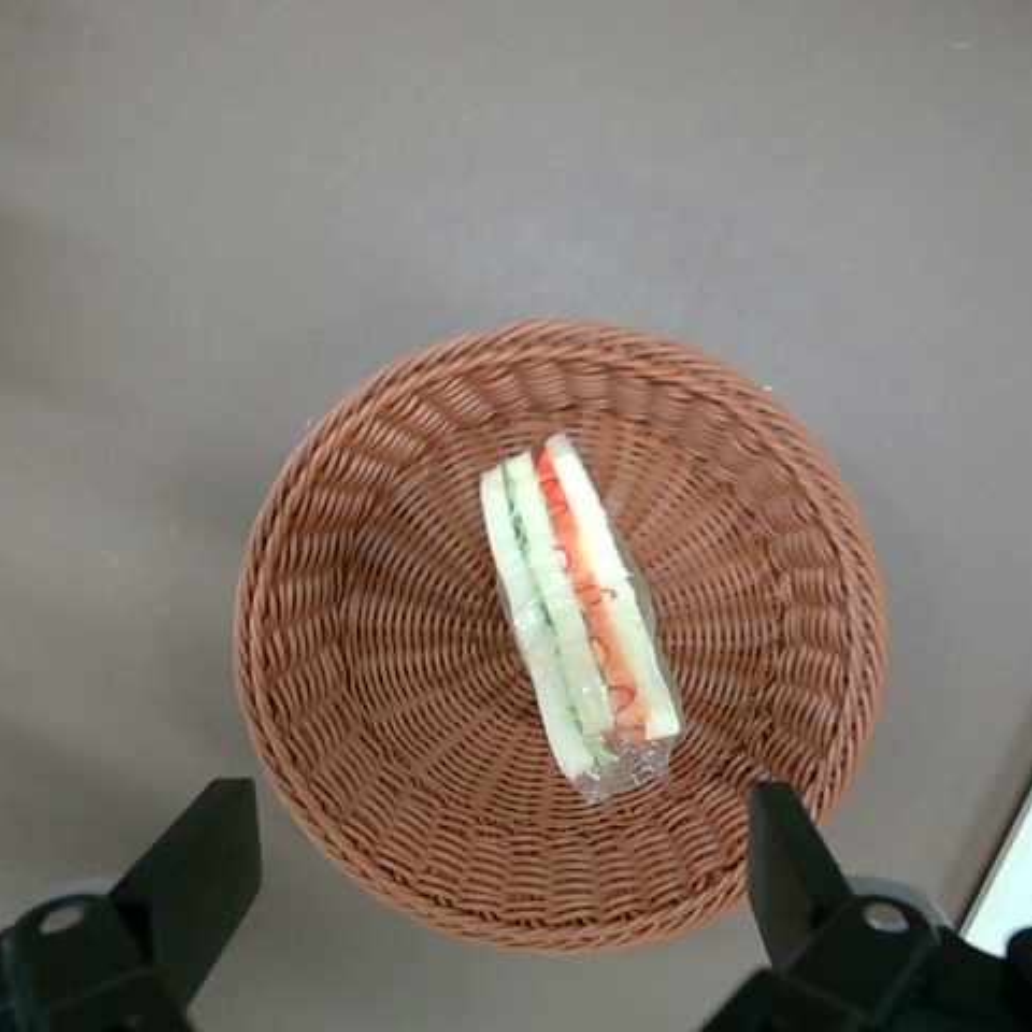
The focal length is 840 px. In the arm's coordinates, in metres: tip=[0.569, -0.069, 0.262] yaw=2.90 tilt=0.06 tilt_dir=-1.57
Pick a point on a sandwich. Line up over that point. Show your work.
Sandwich: pixel (577, 624)
Going straight down, the gripper lands at: (544, 618)
Offset right in the picture: about 0.013 m
Offset up in the picture: about -0.001 m
Picture right, in the arm's axes = (cos(yaw), sin(yaw)) = (cos(2.90), sin(2.90)) = (-0.971, 0.239)
Picture up, in the arm's axes = (-sin(yaw), cos(yaw)) = (-0.239, -0.971)
Move = offset right * picture right + offset up * picture up = 0.013 * (-0.971, 0.239) + (-0.001) * (-0.239, -0.971) = (-0.012, 0.004) m
New position = tip + move = (0.569, -0.069) + (-0.012, 0.004) = (0.557, -0.065) m
Distance to move = sqrt((-0.012)^2 + 0.004^2) = 0.013 m
Already lined up (within 0.02 m)? 0.013 < 0.02, so yes
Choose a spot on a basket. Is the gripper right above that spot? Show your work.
Basket: pixel (373, 689)
Going straight down, the gripper lands at: (544, 618)
Offset right in the picture: about -0.092 m
Offset up in the picture: about -0.055 m
Picture right, in the arm's axes = (cos(yaw), sin(yaw)) = (cos(2.90), sin(2.90)) = (-0.971, 0.239)
Picture up, in the arm's axes = (-sin(yaw), cos(yaw)) = (-0.239, -0.971)
Move = offset right * picture right + offset up * picture up = -0.092 * (-0.971, 0.239) + (-0.055) * (-0.239, -0.971) = (0.102, 0.031) m
New position = tip + move = (0.569, -0.069) + (0.102, 0.031) = (0.671, -0.038) m
Distance to move = sqrt(0.102^2 + 0.031^2) = 0.107 m
Lined up (within 0.02 m)? 0.107 >= 0.02, so no
